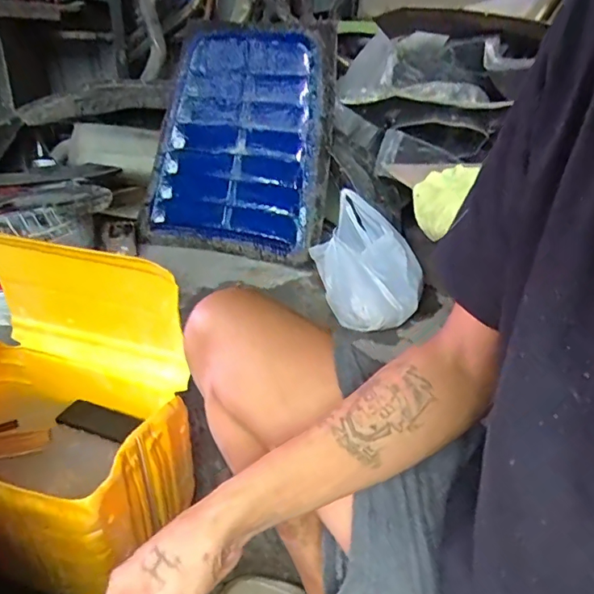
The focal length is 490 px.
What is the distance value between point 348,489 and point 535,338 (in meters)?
0.216

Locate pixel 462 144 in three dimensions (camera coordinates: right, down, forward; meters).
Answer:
(0.555, -0.512, 1.633)

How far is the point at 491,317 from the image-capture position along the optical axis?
1.079 ft

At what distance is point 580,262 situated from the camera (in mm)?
225

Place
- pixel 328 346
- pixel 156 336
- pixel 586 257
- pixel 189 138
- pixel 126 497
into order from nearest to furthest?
pixel 586 257 < pixel 328 346 < pixel 126 497 < pixel 156 336 < pixel 189 138

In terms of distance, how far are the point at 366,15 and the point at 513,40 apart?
550 millimetres

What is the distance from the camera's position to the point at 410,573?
407 mm

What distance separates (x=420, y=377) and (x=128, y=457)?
1.336 ft

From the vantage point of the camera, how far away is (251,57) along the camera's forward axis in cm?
154.6

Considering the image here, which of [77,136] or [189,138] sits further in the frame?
[77,136]

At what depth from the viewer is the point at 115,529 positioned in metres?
0.602

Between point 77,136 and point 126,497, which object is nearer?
point 126,497

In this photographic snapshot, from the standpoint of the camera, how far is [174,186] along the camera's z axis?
5.711 ft

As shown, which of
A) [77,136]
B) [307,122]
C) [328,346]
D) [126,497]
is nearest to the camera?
[328,346]

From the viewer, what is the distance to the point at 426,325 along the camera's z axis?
1.361 meters

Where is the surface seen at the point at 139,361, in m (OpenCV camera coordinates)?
(-0.250, 0.102, 0.773)

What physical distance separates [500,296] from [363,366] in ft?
0.682

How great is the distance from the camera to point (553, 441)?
0.770 feet

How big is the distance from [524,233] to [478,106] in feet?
4.382

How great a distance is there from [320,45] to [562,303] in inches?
57.46

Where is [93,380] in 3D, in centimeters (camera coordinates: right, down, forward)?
(-33.6, 13.8, 80.3)

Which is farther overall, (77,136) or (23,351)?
(77,136)

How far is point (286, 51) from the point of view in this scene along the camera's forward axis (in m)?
1.533
